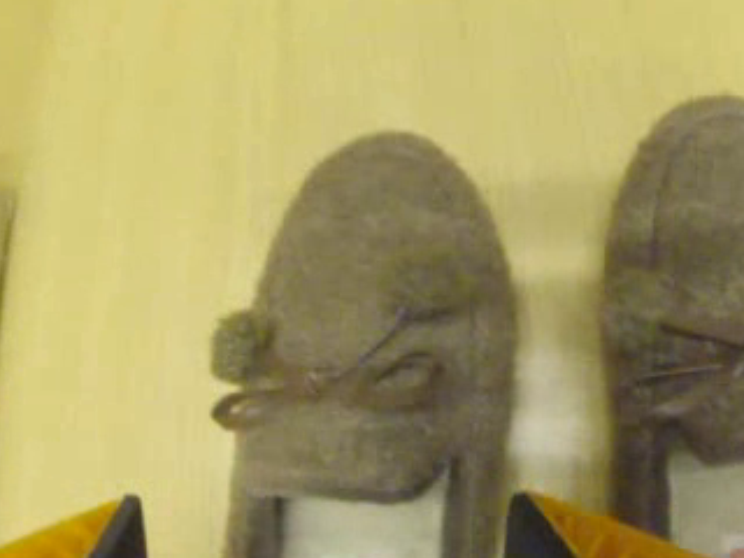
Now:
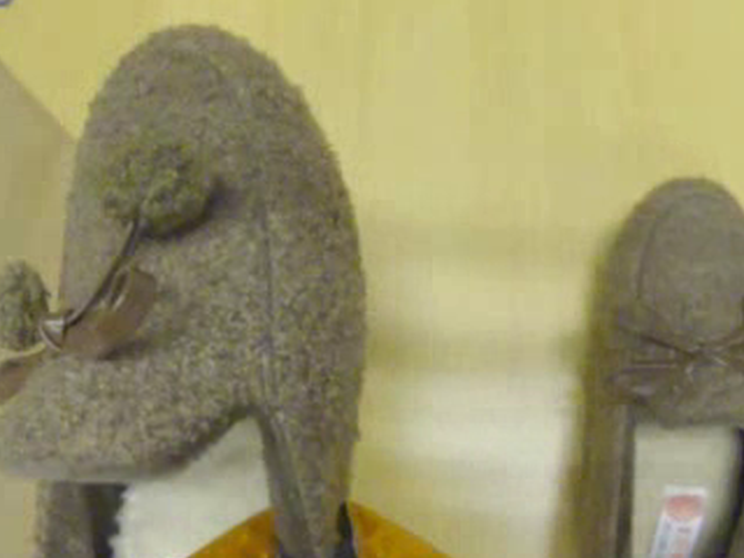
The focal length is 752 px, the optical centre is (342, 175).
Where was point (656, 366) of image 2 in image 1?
[690, 369]
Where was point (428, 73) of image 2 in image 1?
[365, 22]
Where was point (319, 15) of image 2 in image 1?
out of view
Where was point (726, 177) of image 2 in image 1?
out of view
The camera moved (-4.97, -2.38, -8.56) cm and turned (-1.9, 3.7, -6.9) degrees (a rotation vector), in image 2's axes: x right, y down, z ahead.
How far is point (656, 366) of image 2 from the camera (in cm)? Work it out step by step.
Same point in image 1: (690, 369)
Lens distortion: too large to triangulate
Estimated depth ~ 25.5 cm
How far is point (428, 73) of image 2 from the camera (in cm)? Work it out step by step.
Same point in image 1: (365, 22)
Lens distortion: too large to triangulate
Estimated depth ~ 41.6 cm
